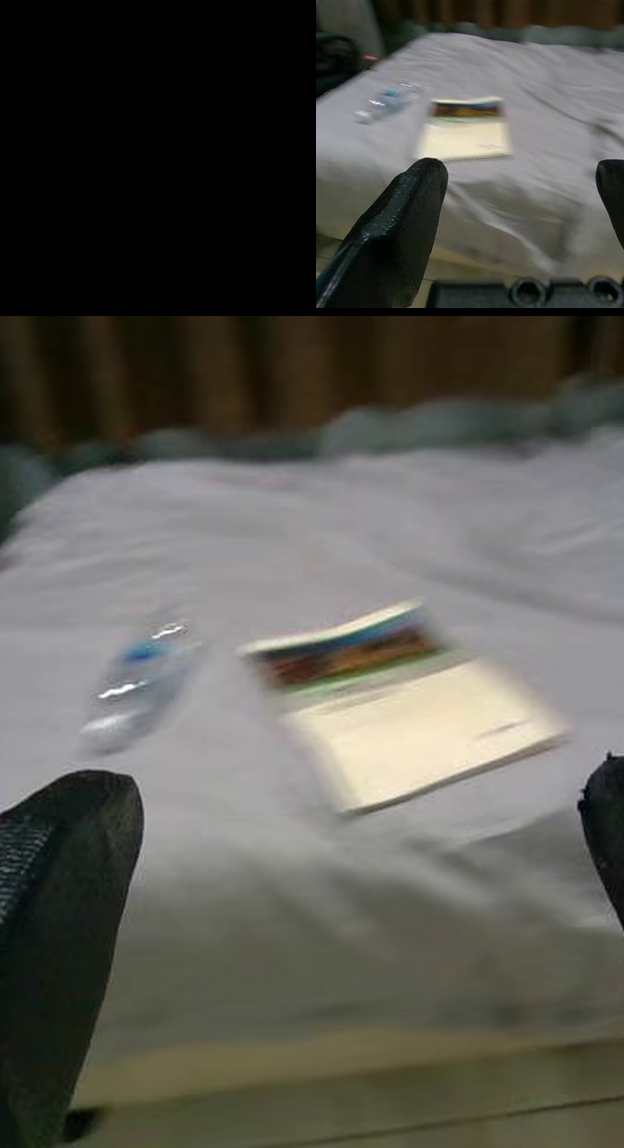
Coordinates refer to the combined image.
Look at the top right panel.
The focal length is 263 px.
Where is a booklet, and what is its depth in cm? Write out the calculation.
Location: (466, 128)
Endpoints: (423, 130), (507, 127)
Apparent span = √((507 - 423)² + (130 - 127)²) = 84 px
True span ≈ 20.7 cm
Distance = focal length · true span / apparent span = 263 · 20.7 / 84 = 64.8 cm
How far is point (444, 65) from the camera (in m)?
1.011
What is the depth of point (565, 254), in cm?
51.3
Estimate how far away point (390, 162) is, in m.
0.550
